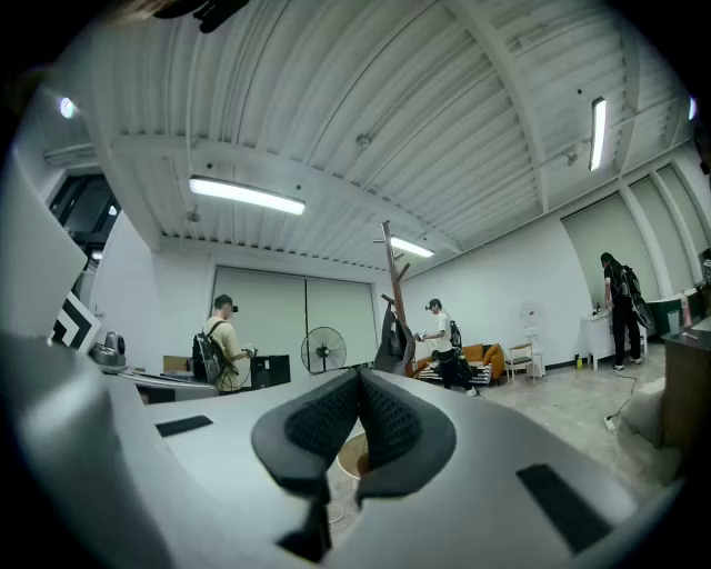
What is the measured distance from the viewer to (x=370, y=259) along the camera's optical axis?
474.9cm

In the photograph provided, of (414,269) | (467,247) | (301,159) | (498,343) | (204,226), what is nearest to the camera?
(301,159)

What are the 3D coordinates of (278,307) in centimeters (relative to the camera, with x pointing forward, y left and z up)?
(379.7, 190.5, -55.2)

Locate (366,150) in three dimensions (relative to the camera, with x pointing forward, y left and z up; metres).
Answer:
(1.736, -0.101, 1.633)

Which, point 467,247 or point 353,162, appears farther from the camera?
point 467,247

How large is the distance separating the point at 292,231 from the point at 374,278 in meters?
3.028

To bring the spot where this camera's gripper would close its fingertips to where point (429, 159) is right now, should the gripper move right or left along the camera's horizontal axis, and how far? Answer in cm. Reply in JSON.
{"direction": "right", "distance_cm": 98.3}

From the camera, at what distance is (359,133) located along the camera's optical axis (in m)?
1.545

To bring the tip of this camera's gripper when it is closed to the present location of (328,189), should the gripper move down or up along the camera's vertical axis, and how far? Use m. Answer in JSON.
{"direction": "up", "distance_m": 1.342}

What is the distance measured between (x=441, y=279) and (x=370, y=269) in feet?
7.218

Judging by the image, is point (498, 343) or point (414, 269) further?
point (414, 269)

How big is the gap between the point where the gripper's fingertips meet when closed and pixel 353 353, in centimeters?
493.9

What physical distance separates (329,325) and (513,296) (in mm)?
4638

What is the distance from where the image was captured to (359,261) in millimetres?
4838

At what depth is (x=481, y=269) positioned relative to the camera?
12.276 ft

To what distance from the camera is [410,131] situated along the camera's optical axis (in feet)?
4.923

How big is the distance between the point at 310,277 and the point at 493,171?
180.22 inches

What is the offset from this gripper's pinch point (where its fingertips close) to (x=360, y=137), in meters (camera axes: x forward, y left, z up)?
(1.469, -0.039, 1.749)

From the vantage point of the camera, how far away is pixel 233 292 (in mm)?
3280

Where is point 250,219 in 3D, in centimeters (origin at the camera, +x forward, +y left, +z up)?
(259.3, 190.7, 115.5)

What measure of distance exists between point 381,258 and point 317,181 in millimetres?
3131

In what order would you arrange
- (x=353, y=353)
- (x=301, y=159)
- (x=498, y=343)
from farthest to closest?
(x=353, y=353), (x=498, y=343), (x=301, y=159)

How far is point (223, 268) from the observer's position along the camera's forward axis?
128.00 inches

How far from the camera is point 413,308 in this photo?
5402 mm

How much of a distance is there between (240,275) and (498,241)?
6.286 m

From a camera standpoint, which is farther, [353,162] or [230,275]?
[230,275]

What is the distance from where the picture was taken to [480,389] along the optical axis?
8.368 feet
